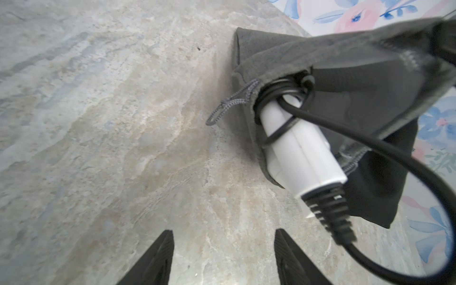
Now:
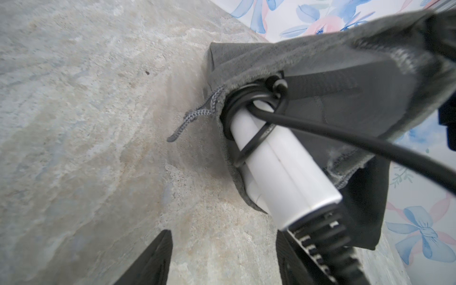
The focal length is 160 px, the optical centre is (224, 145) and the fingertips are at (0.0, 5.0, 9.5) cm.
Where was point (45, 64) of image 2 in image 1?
[133, 36]
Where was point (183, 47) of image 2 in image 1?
[225, 29]
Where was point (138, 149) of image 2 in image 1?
[193, 108]
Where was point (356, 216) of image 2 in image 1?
[373, 189]
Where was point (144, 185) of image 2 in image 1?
[197, 135]
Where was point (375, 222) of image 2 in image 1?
[391, 194]
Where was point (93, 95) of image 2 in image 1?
[162, 62]
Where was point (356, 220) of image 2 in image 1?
[373, 192]
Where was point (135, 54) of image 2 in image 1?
[190, 32]
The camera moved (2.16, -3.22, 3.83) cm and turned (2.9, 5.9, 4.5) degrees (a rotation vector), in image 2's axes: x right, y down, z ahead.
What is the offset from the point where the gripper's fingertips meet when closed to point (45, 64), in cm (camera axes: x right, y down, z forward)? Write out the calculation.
Match in image 1: (133, 36)
Lens distortion: small
With the camera's turn undone = (133, 36) rotated by (-2.9, -5.9, -4.5) degrees = (105, 49)
Disparity in x = 105 − 45 = 60 px
Pixels from centre = 105 − 224 = -119 px
Depth = (focal length × move right − pixels from centre × move ahead) / disparity = (160 × 2.16 − (-119) × 3.83) / 60 = (345.6 − (-455.77)) / 60 = 801.37 / 60 = 13.4 cm
Right of the camera ≈ -15.1 cm
Down from the camera ≈ -6.4 cm
From the fingertips = (right, down, depth) − fingertips = (-15.1, -6.4, 13.4) − (0.0, 5.0, 9.5) = (-15.1, -11.4, 3.9) cm
If I closed now, would that point be between the fingertips? no
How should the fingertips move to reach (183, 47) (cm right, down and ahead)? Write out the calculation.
Match in image 1: (225, 29)
Lens distortion: small, but non-square pixels can throw off triangulation
Depth by eye ≈ 23.6 cm
Right of the camera ≈ -6.1 cm
Down from the camera ≈ -13.5 cm
From the fingertips = (right, down, depth) − fingertips = (-6.1, -13.5, 23.6) − (0.0, 5.0, 9.5) = (-6.1, -18.5, 14.1) cm
If I closed now, would that point be between the fingertips? no
